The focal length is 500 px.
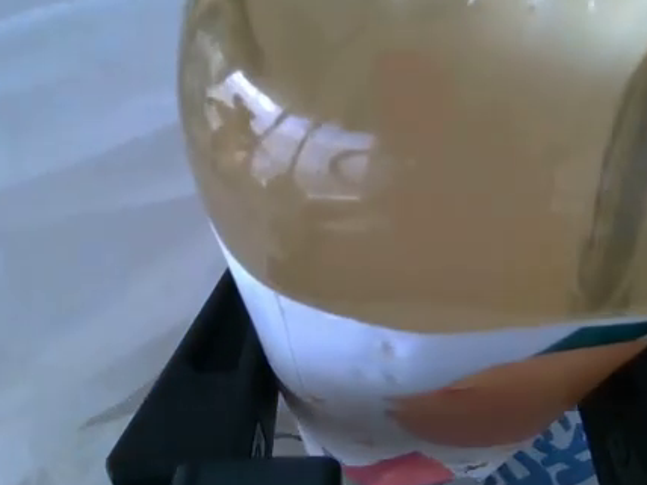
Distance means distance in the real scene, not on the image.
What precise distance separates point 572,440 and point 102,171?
0.230 metres

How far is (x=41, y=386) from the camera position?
16.0 cm

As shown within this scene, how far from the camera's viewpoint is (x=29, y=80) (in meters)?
0.289

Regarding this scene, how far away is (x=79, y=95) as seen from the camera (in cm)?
27.8

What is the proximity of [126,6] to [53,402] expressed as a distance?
241 mm

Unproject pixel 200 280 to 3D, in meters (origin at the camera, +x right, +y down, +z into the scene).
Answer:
(-0.042, 0.013, 0.178)

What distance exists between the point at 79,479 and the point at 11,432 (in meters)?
0.026

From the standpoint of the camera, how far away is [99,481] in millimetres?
154

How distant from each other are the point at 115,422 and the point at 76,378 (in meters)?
0.018

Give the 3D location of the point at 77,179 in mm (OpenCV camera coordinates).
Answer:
(-117, -31, 249)

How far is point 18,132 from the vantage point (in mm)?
273

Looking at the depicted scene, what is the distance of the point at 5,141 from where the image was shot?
272 millimetres

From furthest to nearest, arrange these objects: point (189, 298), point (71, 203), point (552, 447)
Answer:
point (71, 203) → point (189, 298) → point (552, 447)

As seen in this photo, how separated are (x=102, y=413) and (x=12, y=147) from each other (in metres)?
0.173

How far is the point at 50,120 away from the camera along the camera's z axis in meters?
0.273

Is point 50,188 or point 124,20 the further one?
point 124,20

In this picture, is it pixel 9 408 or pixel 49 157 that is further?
pixel 49 157

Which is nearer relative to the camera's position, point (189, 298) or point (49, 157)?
point (189, 298)

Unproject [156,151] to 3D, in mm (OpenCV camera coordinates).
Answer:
(-79, -44, 245)

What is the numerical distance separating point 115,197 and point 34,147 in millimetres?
66

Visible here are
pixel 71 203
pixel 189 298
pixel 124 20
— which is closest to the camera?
pixel 189 298

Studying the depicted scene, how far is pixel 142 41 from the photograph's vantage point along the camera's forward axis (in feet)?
0.945

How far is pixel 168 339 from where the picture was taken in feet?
0.549
